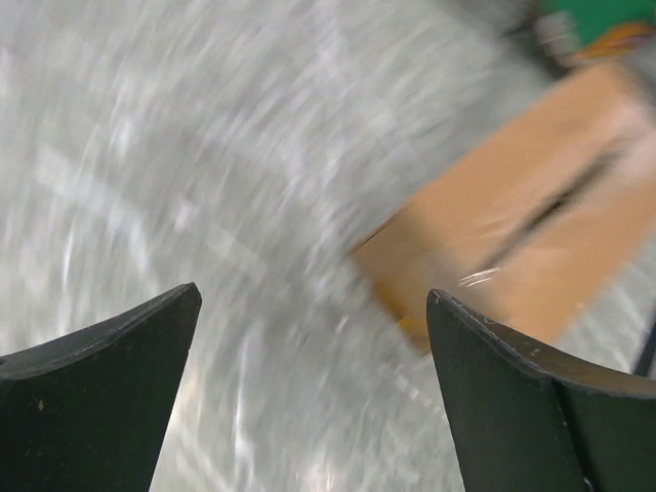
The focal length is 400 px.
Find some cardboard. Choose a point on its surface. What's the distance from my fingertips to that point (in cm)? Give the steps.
Where the fingertips would meet: pixel (310, 296), depth ≈ 14.9 cm
Cardboard: pixel (534, 219), depth ≈ 23.6 cm
Ahead = object depth − fingertip depth = 23.6 − 14.9 = 8.7 cm
Right of the fingertips ≈ 12.9 cm
Down from the fingertips ≈ -3.5 cm
Total distance = √(ahead² + right² + down²) = √(8.7² + 12.9² + (-3.5)²) = 15.9 cm
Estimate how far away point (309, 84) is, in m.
0.395
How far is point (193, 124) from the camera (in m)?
0.360
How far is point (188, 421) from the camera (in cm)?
29.7
